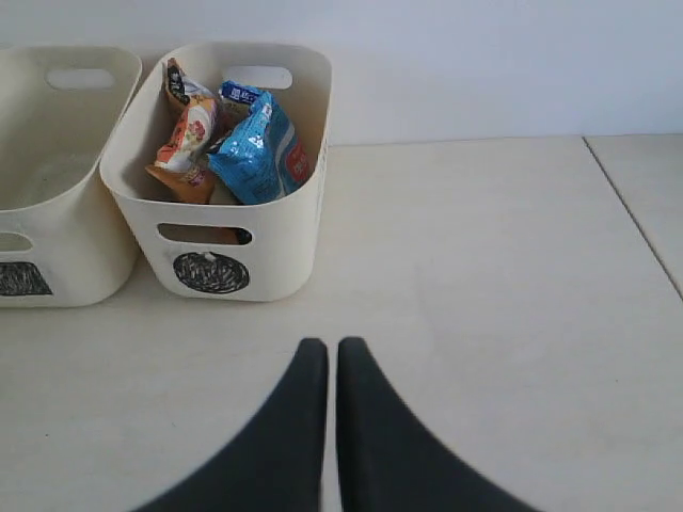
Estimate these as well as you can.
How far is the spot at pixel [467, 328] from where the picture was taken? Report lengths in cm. Roughly 49.0 centimetres.
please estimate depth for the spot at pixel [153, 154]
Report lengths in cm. The depth is 50.9 centimetres.
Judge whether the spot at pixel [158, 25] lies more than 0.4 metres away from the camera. Yes
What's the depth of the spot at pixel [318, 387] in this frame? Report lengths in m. It's 0.092 metres away.
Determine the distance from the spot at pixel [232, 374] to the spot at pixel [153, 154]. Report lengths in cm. I'd say 22.3 centimetres.
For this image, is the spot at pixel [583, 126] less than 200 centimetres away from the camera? Yes
